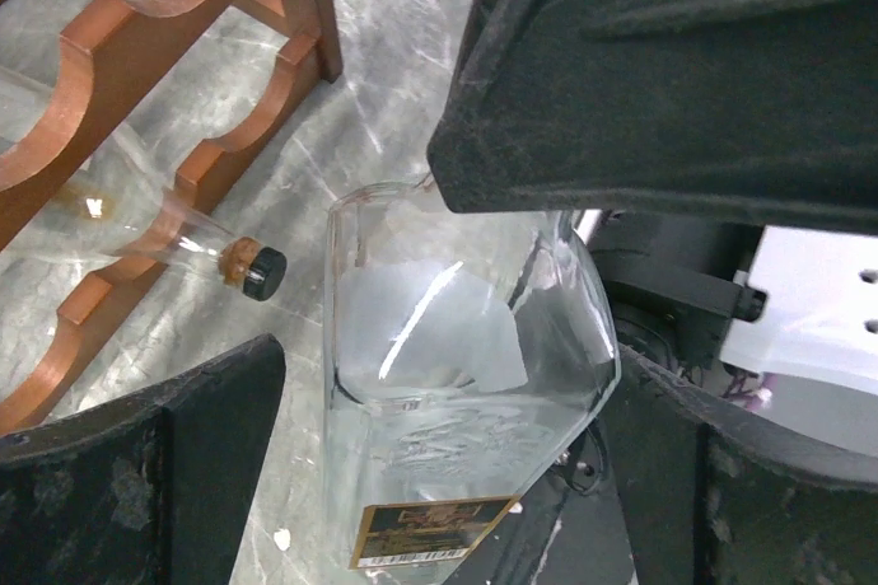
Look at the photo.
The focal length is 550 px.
Is there more horizontal room between the black cap at (265, 274) and the left edge of the photo than between it and the right edge?
[a] no
[b] yes
Answer: a
If pixel size alone were used to judge real size, would that method overestimate or underestimate the bottle at (471, 352) relative to the black cap at (265, 274)?
[a] underestimate
[b] overestimate
Answer: b
Could a small rightward step, from the camera's view, help line the gripper up with the black cap at (265, 274)?
[a] no
[b] yes
Answer: a
Were both items moved onto the same ray from the camera without changing their distances, which would be the occluder, the bottle at (471, 352) or the black cap at (265, 274)?
[a] the bottle
[b] the black cap
Answer: a
